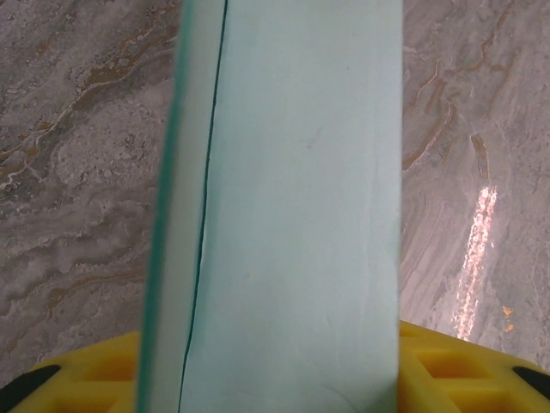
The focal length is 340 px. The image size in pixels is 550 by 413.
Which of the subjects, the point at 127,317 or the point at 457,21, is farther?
the point at 457,21

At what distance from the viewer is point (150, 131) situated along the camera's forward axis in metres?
0.180

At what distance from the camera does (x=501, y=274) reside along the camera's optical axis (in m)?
0.162

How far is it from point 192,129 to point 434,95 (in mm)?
162

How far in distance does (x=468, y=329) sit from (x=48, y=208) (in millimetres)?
217

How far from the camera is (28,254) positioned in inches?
6.62

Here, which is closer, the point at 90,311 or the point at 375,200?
the point at 375,200

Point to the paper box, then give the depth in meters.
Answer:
(301, 216), 0.061 meters

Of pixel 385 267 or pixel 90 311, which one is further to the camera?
pixel 90 311

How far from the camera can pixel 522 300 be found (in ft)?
0.523

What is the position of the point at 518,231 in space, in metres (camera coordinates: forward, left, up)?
(0.166, -0.119, -0.012)

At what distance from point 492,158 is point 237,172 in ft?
0.536

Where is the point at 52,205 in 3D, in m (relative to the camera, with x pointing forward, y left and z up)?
(0.173, 0.117, 0.001)

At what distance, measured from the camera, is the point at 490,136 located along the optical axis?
0.575 feet

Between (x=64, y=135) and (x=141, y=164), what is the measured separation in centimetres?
4.7

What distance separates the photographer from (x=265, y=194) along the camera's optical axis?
0.201 feet

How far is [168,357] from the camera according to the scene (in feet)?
0.190

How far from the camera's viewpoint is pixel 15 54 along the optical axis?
0.625ft
